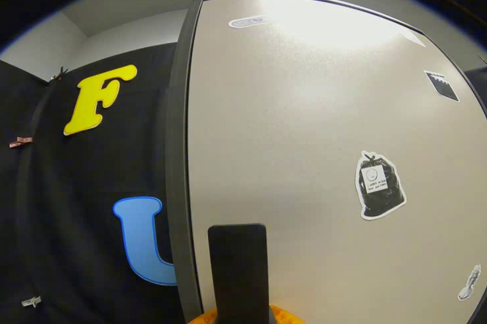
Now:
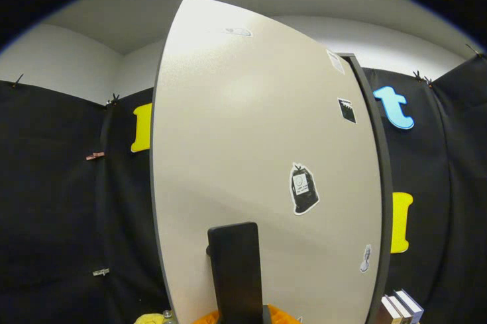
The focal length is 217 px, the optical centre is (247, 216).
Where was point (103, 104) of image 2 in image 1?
[47, 80]
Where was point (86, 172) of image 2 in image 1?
[8, 165]
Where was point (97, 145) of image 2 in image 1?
[26, 128]
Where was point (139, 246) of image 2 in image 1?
[70, 265]
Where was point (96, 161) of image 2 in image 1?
[20, 149]
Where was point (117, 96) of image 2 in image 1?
[65, 70]
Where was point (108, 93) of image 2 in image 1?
[56, 67]
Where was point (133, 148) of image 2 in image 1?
[67, 130]
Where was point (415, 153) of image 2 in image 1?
hidden
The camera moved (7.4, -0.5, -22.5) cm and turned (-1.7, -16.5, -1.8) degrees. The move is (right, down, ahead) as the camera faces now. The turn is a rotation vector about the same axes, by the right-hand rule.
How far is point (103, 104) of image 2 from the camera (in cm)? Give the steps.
Match in image 1: (47, 80)
Lens distortion: too large to triangulate
Depth by eye ≈ 89.4 cm
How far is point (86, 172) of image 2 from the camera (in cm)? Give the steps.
Match in image 1: (8, 165)
Lens distortion: too large to triangulate
Depth by eye ≈ 84.5 cm
